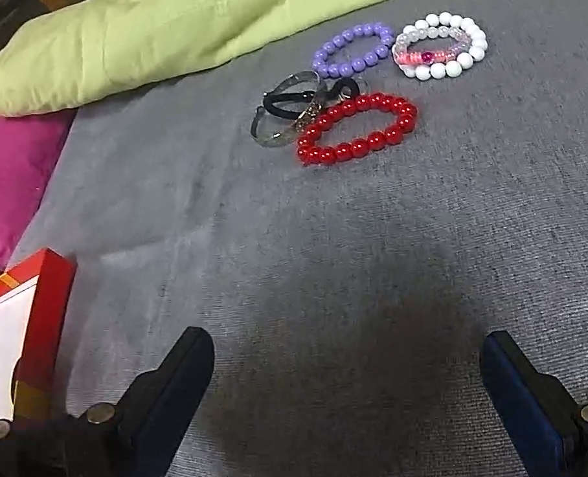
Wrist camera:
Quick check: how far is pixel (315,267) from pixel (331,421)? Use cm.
7.1
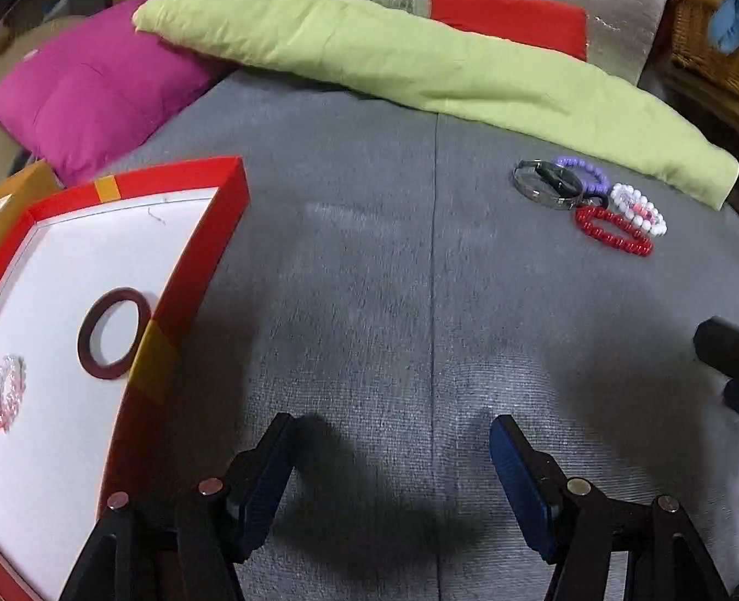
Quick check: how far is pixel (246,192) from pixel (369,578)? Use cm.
20.7
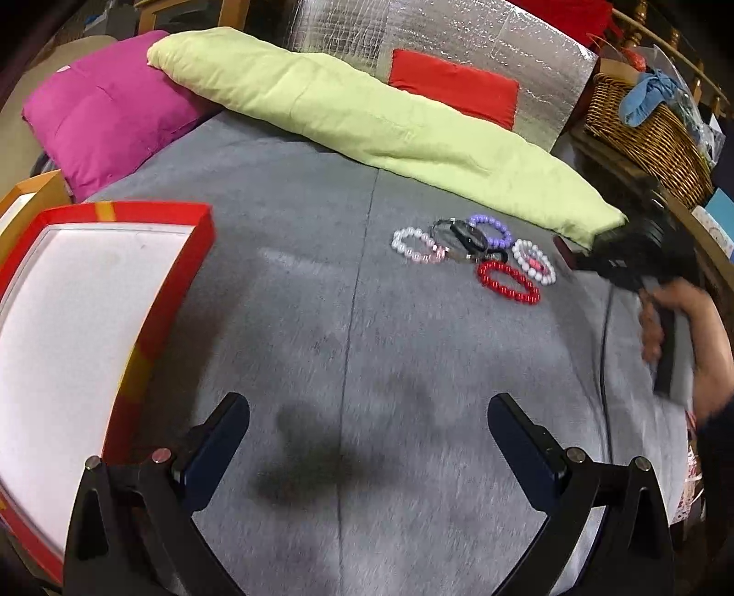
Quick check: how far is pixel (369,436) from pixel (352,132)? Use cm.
34.1
